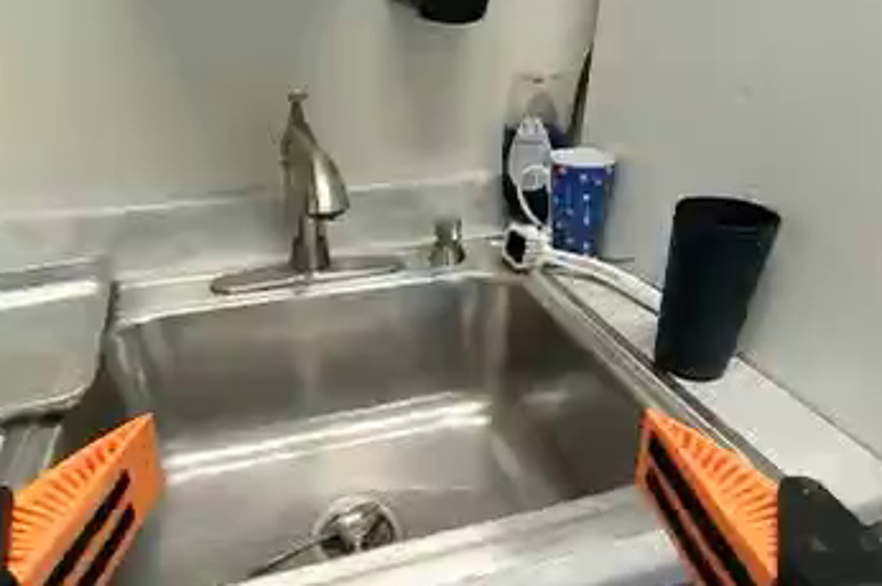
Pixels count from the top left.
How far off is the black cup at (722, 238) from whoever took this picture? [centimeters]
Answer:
The distance from the camera to the black cup at (722, 238) is 54 cm.
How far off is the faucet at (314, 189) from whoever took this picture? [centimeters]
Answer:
The distance from the camera to the faucet at (314, 189) is 58 cm.
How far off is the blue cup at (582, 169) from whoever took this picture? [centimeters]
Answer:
The distance from the camera to the blue cup at (582, 169) is 79 cm.
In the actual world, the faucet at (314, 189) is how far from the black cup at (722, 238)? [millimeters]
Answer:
Measured point to point, the faucet at (314, 189) and the black cup at (722, 238) are 372 mm apart.
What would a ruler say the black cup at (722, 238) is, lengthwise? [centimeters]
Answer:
Based on the photo, the length of the black cup at (722, 238) is estimated at 18 cm.
